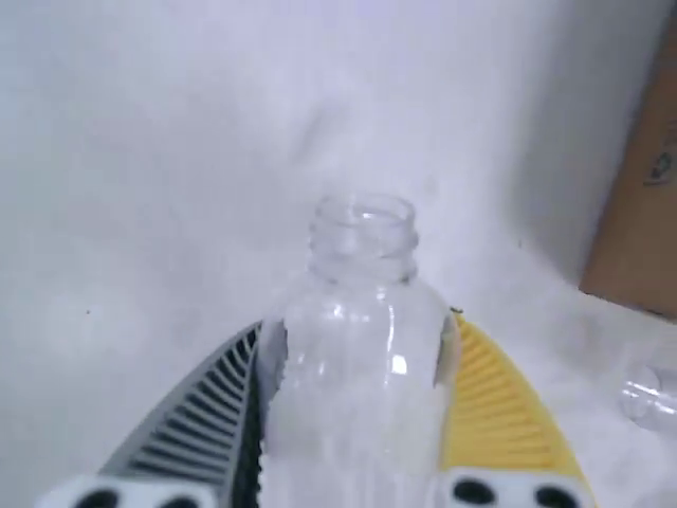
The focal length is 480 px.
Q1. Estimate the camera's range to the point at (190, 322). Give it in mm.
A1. 163 mm

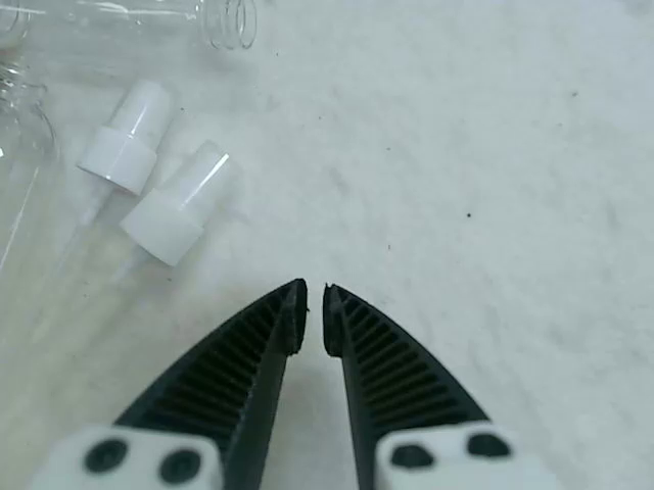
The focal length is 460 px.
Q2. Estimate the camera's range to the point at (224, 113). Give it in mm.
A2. 179 mm

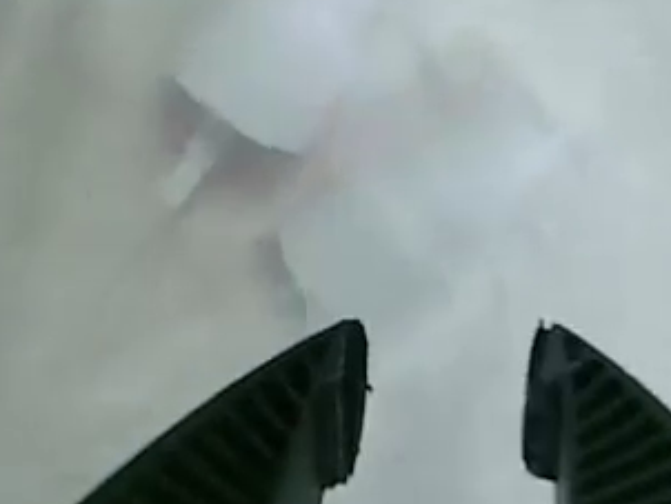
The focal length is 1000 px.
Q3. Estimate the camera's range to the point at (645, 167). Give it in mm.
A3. 149 mm

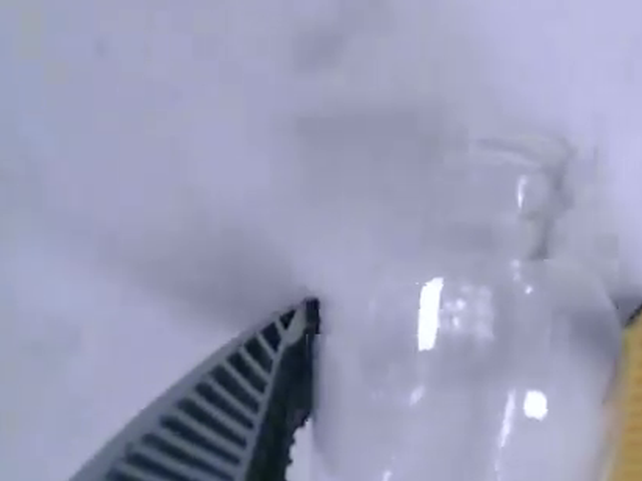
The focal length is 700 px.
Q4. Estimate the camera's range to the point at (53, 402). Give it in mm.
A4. 131 mm

